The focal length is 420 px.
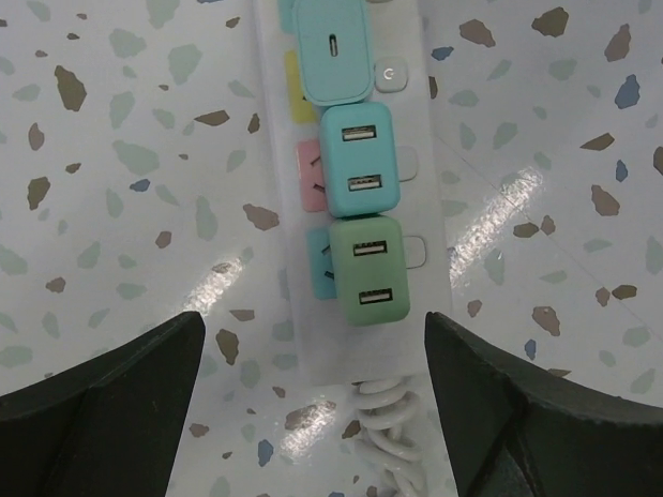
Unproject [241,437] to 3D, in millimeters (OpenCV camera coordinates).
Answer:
(-51, 108, 236)

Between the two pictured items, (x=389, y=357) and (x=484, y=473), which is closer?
(x=484, y=473)

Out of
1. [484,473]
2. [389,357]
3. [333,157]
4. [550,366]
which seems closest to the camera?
[484,473]

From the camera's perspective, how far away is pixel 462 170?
22.6 cm

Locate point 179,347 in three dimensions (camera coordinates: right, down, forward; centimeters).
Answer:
(-4.6, 3.0, 12.5)

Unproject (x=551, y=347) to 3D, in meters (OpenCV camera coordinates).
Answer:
(0.124, 0.056, 0.232)

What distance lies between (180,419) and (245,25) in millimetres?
196

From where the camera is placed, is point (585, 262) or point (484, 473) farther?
point (585, 262)

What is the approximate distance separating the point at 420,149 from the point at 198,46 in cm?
13.1

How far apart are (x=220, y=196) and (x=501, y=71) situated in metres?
0.166

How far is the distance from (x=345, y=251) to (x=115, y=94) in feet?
0.537

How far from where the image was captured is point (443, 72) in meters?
0.223

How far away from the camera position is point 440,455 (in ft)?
0.775

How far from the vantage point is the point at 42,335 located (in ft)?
0.764

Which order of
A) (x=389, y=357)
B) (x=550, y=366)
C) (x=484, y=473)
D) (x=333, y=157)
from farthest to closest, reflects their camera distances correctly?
(x=550, y=366), (x=389, y=357), (x=333, y=157), (x=484, y=473)

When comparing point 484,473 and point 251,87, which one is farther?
point 251,87

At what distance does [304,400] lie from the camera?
0.770ft

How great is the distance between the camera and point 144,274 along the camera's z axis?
230mm

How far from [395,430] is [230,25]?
0.768 ft

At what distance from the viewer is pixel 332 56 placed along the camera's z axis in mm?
151

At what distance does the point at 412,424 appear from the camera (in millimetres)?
235

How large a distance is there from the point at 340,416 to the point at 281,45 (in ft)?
0.651

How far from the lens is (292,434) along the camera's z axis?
0.236 metres
